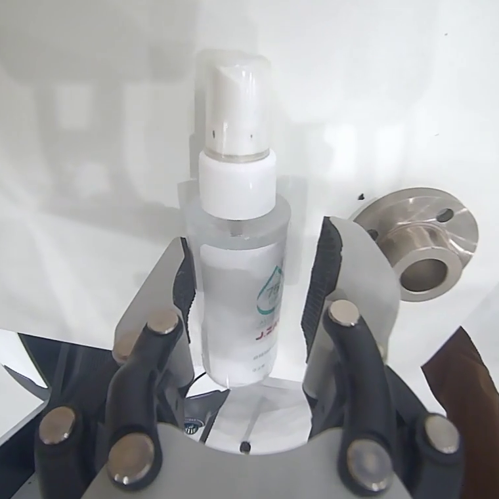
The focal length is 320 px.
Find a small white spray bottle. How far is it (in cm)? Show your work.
Pixel: (226, 280)
Edges: (187, 227), (289, 215)
Size in pixels = √((289 - 187)² + (227 - 215)²) = 103 px
Real size ≈ 3.7 cm
Distance from the camera = focal length × real size / size in pixels = 320 × 3.7 / 103 = 11.5 cm
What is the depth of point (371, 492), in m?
0.052
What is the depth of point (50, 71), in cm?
11.0
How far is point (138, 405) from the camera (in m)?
0.066
